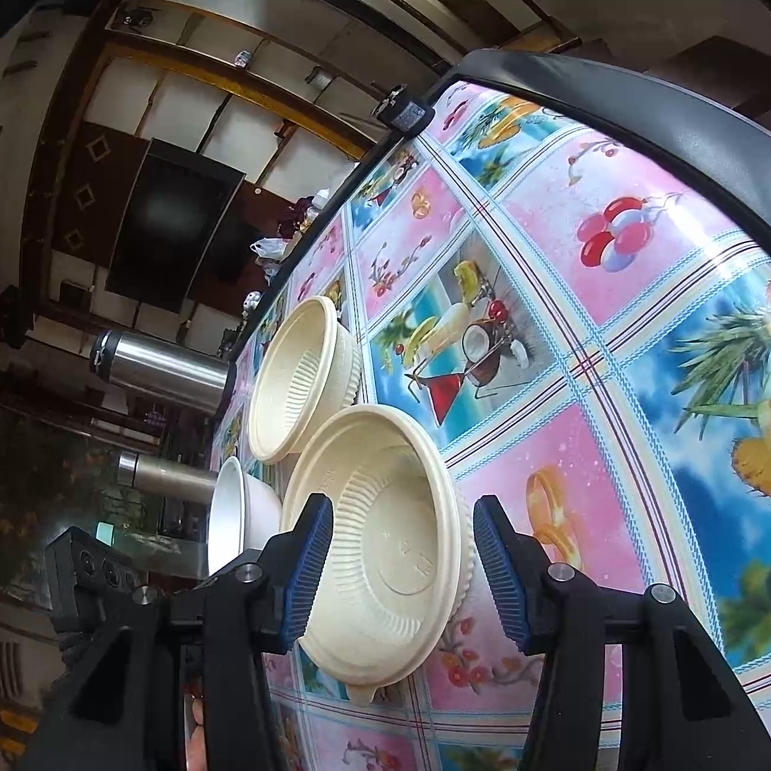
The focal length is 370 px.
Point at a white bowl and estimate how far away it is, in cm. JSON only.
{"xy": [321, 365], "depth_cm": 23.5}
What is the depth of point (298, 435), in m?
0.24
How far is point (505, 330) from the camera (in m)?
0.18
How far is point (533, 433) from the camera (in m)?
0.16
